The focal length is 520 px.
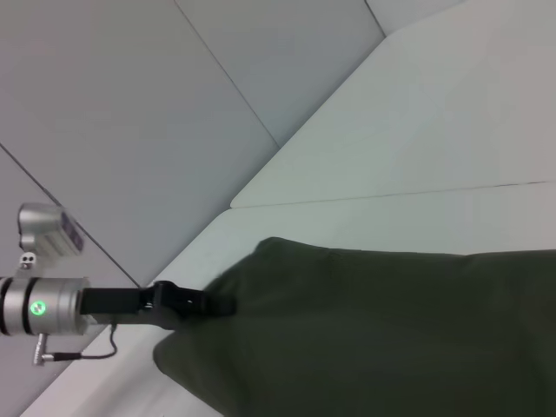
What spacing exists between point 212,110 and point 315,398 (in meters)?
0.69

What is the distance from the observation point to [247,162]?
3.419ft

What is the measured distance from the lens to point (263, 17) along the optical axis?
1.07m

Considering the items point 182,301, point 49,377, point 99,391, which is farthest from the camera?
point 49,377

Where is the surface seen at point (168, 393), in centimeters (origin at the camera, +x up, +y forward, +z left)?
(-20.1, 58.4, 12.6)

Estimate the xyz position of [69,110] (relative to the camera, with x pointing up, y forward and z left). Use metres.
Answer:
(0.162, 0.862, 0.347)

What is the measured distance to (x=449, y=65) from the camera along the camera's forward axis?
2.769 feet

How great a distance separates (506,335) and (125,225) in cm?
69.6

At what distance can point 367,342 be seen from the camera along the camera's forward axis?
436mm

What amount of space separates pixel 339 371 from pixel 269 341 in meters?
0.11

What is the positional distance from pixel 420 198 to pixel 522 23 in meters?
0.40

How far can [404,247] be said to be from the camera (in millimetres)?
518

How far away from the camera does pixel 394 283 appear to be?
47.7cm

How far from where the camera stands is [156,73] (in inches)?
37.13

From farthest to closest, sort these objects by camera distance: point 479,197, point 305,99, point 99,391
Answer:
point 305,99 → point 99,391 → point 479,197

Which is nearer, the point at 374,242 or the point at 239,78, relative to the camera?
the point at 374,242

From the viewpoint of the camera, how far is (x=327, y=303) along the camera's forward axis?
517mm

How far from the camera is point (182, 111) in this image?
967mm

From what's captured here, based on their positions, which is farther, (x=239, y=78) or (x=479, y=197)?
(x=239, y=78)

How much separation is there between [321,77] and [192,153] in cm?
35.6

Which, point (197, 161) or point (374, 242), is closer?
point (374, 242)

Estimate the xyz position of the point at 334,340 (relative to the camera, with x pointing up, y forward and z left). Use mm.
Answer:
(-115, 464, -45)

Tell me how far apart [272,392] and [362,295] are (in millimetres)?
119
